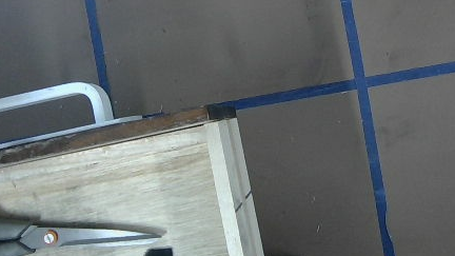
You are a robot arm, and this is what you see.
Input: How much more must the gripper move forward for its fingers to be level with the white bar handle in cm?
Output: 16.3 centimetres
Input: I'm trying to aim at the white bar handle — tell me the sideways and up/down shift. Report lengths in cm.
Output: 13.6 centimetres to the left, then 2.9 centimetres up
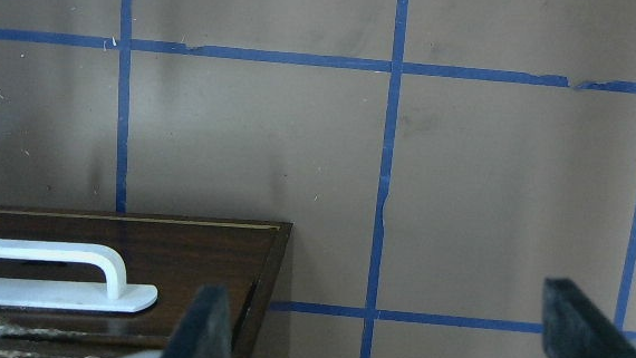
Input: How much more must the gripper move forward for its fingers to be level with the white bar handle at (x=102, y=257) in cm?
Output: 18.1 centimetres
